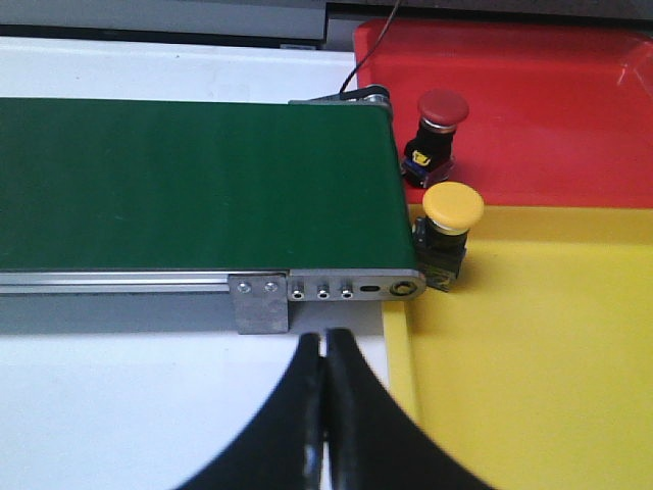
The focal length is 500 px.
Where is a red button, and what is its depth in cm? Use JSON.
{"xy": [443, 107], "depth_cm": 37.0}
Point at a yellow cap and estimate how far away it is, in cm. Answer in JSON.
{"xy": [452, 203], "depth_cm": 31.2}
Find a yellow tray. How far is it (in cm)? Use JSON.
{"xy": [522, 368], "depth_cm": 32.9}
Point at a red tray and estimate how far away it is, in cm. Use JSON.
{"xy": [556, 133], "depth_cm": 48.3}
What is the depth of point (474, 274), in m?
0.37
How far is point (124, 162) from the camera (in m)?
0.33
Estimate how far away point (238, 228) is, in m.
0.30
